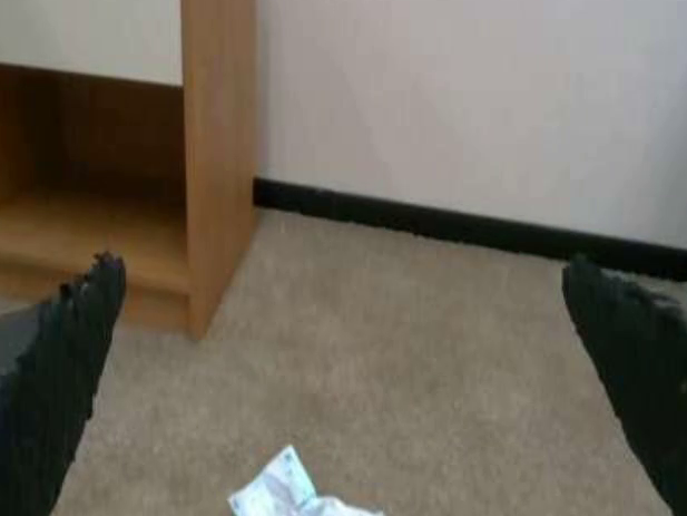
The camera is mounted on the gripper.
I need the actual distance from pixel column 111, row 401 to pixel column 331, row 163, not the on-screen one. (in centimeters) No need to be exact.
56
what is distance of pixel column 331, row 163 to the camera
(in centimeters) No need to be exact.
107
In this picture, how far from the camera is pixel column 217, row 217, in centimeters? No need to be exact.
79
